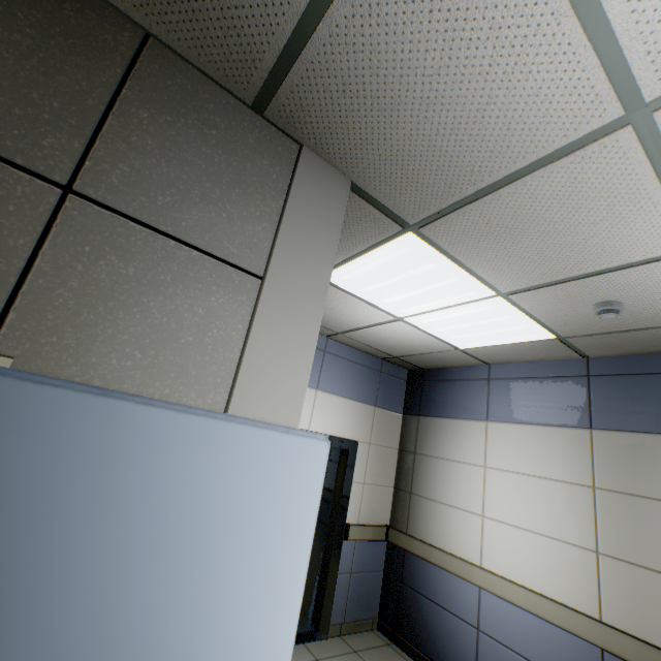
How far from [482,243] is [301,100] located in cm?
124

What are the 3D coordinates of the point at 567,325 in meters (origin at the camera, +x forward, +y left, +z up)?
(2.69, -1.93, 0.04)

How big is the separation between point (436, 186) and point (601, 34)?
2.33 ft

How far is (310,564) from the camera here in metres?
3.83

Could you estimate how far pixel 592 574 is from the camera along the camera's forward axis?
2719 millimetres

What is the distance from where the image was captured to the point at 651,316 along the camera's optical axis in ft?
7.61

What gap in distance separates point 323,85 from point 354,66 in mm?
137

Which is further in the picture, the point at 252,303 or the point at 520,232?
the point at 520,232

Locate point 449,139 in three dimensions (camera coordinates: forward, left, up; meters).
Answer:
(1.35, -0.49, 0.78)

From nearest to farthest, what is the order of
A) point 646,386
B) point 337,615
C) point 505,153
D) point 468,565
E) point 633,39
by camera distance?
1. point 633,39
2. point 505,153
3. point 646,386
4. point 468,565
5. point 337,615

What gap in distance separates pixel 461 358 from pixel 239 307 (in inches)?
136

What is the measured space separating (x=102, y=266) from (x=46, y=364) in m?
0.32

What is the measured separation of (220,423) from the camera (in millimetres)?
987

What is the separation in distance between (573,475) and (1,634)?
3807mm

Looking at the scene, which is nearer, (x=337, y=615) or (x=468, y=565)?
(x=468, y=565)

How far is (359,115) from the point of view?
132 centimetres

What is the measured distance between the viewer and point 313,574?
383 cm

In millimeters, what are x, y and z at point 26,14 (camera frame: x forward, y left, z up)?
(995, 916, 950)

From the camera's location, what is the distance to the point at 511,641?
2.99 metres

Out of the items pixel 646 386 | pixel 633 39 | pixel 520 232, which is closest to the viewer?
pixel 633 39

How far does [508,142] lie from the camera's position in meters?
1.31

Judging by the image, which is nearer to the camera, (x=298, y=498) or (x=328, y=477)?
(x=298, y=498)

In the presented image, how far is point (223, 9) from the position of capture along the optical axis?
42.2 inches
